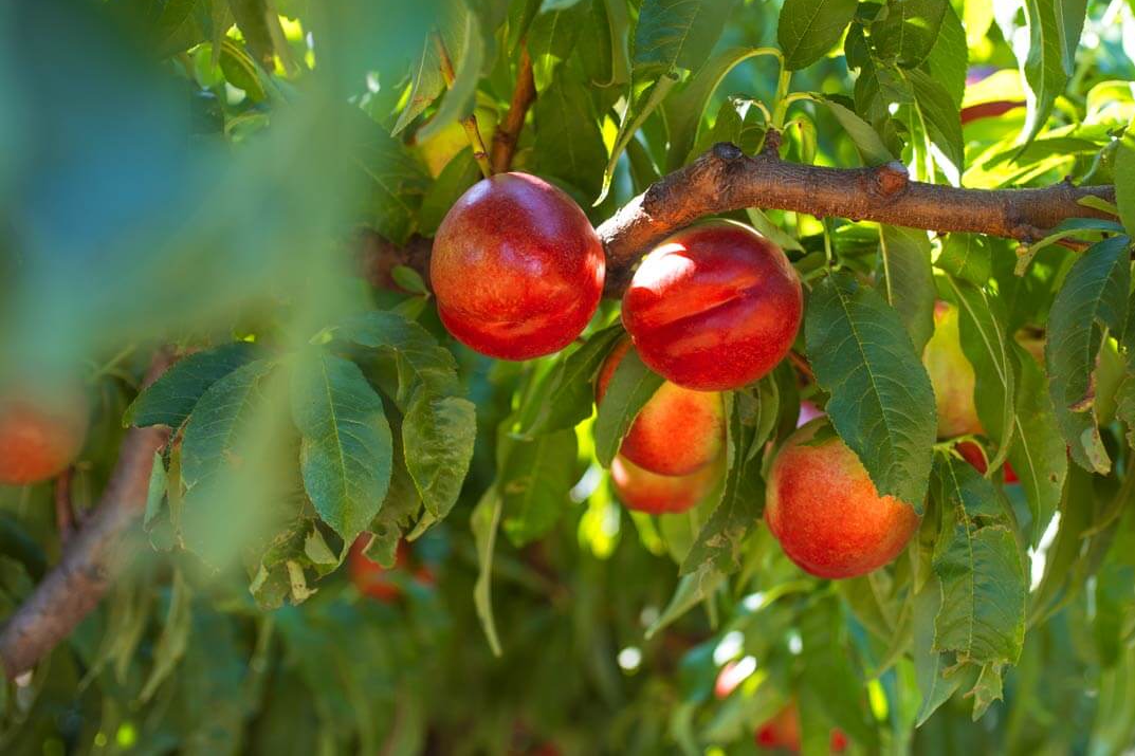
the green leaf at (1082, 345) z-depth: 83 cm
